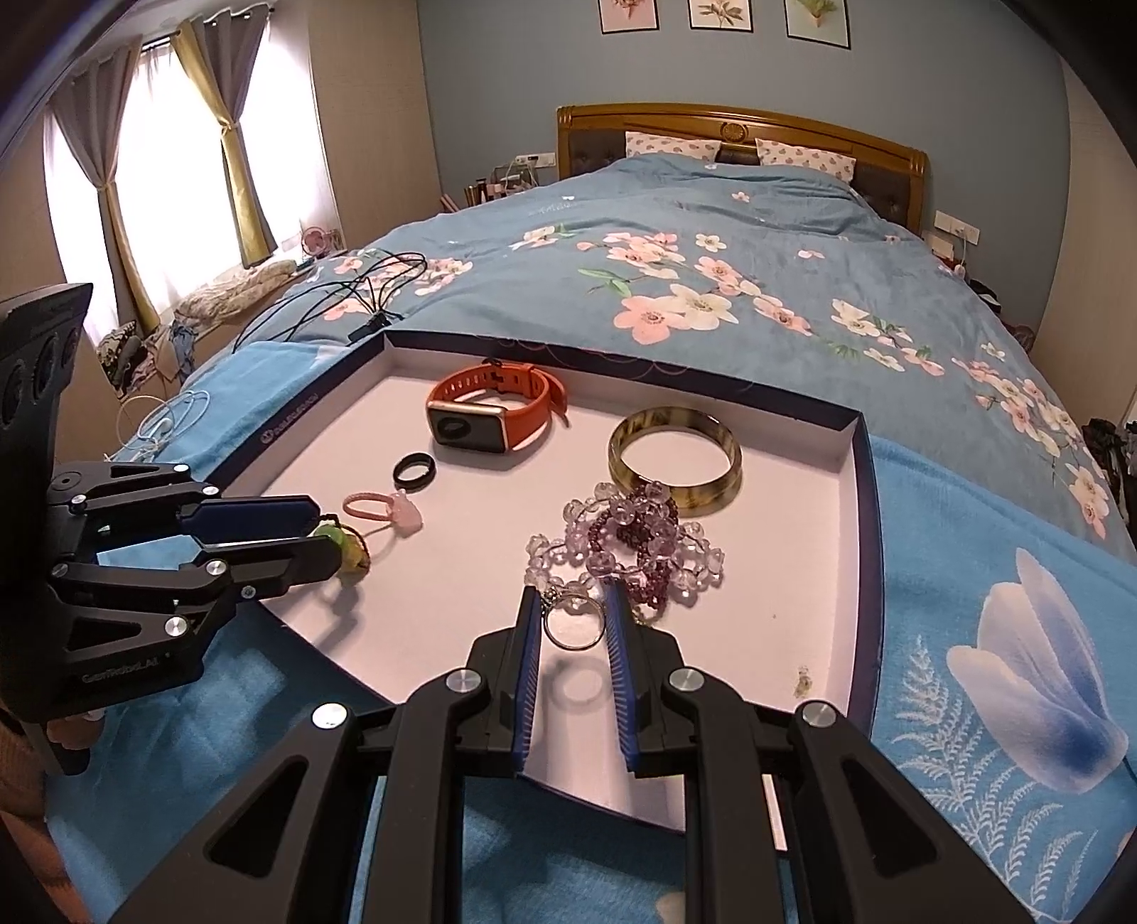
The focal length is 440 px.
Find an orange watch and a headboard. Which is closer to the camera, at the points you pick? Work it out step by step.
Orange watch: pixel (463, 425), depth ~ 20.3 cm
Headboard: pixel (590, 133), depth ~ 161.6 cm
Depths: 20.3 < 161.6
Answer: orange watch
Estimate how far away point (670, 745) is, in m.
0.066
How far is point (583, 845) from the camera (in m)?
0.095
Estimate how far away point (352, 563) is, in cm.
16.2
